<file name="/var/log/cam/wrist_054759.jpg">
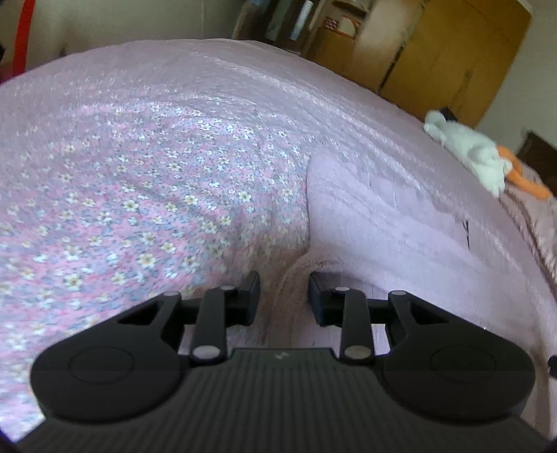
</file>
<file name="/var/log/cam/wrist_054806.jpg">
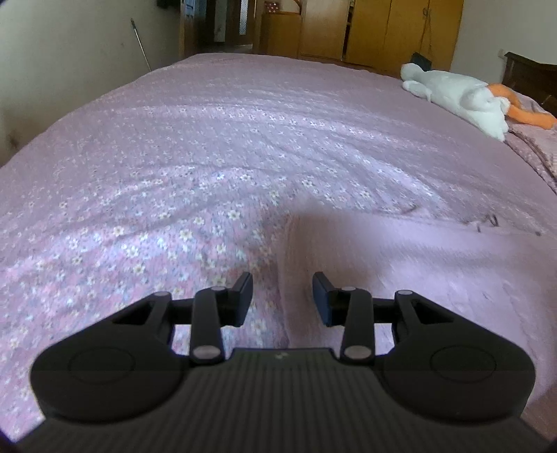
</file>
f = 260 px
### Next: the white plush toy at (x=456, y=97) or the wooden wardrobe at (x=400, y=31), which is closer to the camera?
The white plush toy.

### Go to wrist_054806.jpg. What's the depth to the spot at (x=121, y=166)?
28.5 centimetres.

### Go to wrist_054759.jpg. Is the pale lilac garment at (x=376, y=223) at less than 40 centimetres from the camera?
Yes.

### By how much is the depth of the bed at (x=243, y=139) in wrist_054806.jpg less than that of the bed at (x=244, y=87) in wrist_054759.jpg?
6.9 centimetres.

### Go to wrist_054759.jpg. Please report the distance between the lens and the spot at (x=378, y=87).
226.5 centimetres.

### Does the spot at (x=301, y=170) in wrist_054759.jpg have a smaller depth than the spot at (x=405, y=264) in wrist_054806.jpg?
No.

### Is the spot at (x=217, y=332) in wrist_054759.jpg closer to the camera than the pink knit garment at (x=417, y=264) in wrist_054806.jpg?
Yes.

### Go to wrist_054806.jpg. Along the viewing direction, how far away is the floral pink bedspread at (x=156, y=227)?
21.8 centimetres.

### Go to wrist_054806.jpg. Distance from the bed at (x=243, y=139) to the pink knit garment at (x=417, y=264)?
28.0 centimetres.

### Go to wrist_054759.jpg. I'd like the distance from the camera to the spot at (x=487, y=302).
24.3 centimetres.

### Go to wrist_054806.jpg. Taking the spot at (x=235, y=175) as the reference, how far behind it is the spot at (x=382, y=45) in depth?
167.1 centimetres.

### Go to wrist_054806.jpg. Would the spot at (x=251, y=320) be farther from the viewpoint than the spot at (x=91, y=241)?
No.

